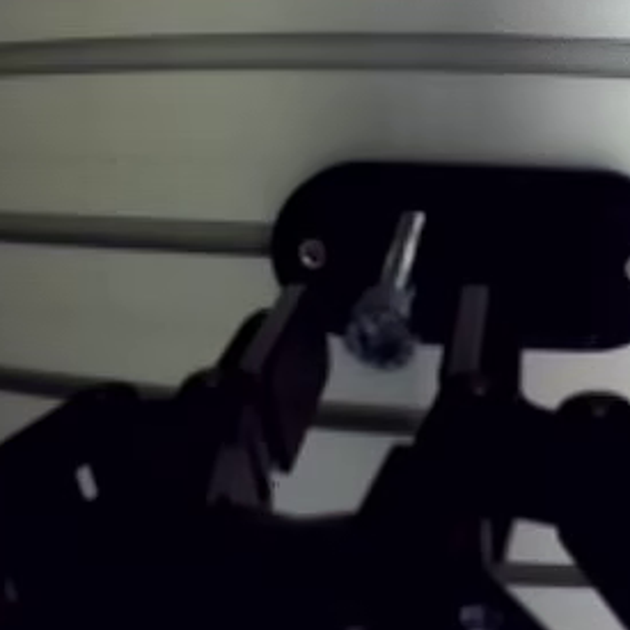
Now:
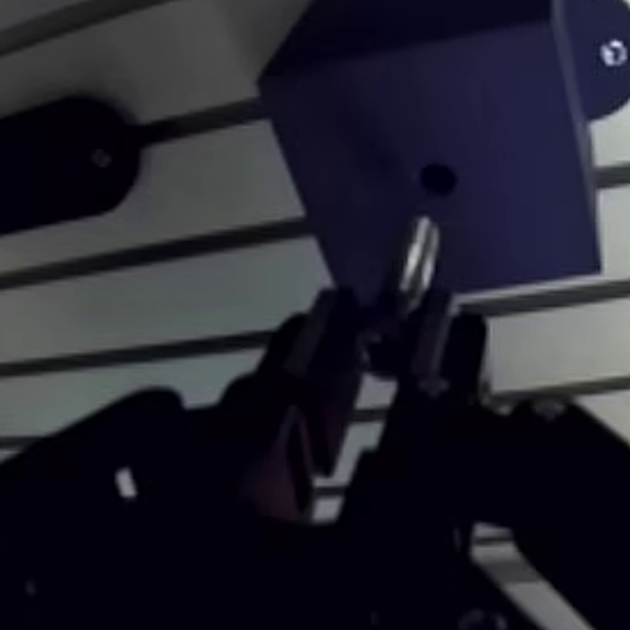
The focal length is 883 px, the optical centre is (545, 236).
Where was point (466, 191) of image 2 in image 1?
out of view
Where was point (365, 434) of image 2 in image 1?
out of view
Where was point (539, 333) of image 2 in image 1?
out of view
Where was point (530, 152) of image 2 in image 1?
out of view
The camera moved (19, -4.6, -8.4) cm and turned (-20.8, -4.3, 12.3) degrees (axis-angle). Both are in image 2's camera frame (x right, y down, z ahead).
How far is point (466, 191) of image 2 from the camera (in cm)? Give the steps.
Match in image 1: out of view, so can't triangulate
Depth ≈ 22.3 cm
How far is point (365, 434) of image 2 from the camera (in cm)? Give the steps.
Match in image 1: out of view, so can't triangulate
Depth ≈ 37.4 cm
